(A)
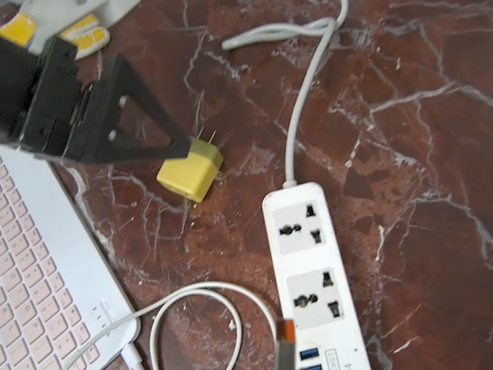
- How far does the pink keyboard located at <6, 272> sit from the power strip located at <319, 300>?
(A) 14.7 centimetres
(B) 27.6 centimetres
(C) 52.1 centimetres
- B
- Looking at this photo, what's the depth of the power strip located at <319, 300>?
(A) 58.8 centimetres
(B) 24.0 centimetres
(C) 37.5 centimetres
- B
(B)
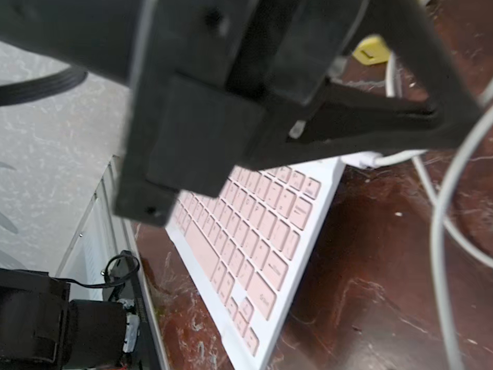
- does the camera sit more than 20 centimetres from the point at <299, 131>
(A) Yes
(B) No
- B
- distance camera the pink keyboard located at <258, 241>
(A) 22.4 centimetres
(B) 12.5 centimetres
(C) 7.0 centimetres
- A
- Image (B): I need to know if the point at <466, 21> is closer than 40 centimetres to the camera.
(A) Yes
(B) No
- A
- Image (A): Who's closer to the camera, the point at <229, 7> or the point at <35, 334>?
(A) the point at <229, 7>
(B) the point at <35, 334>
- B
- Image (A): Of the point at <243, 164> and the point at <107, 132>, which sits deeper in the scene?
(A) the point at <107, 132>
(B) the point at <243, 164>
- B
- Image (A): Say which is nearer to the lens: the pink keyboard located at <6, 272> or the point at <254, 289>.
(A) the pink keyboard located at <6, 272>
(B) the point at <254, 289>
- B
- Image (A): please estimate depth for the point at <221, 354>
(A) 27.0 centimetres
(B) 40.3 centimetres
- A
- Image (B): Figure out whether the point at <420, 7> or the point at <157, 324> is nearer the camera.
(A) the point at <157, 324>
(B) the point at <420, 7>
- B
